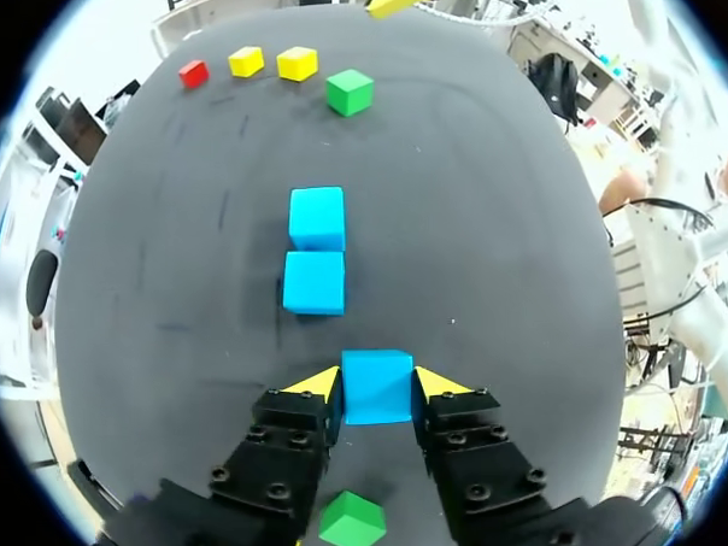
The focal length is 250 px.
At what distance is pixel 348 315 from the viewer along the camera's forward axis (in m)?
0.15

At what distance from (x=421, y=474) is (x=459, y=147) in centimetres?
25.8

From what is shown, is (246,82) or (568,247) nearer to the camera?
(568,247)

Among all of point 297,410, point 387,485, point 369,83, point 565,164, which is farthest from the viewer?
point 565,164

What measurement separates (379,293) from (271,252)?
0.07m

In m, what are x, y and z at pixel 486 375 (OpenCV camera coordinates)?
(0.081, 0.069, 0.145)

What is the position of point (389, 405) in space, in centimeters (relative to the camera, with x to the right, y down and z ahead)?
(1.1, 5.7, 9.9)

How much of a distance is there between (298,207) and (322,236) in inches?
0.89

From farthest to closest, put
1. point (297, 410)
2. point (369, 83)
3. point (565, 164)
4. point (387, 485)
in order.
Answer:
point (565, 164), point (369, 83), point (387, 485), point (297, 410)

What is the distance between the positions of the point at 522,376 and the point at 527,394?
0.63 inches

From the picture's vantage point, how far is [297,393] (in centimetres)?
7.5

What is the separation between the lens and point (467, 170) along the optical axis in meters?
0.19

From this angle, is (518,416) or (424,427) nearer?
(424,427)

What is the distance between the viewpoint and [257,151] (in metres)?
0.18

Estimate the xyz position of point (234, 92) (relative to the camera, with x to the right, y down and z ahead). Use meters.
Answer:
(-0.150, -0.204, 0.205)

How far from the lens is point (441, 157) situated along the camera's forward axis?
7.42 inches

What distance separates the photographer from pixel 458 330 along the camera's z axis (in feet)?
0.50

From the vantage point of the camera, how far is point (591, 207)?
19.3 centimetres

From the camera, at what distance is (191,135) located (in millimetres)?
187

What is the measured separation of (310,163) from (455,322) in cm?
15.5

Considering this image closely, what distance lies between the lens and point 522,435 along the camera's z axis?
13.3 cm

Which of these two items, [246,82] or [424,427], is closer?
[424,427]

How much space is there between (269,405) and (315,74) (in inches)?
11.86
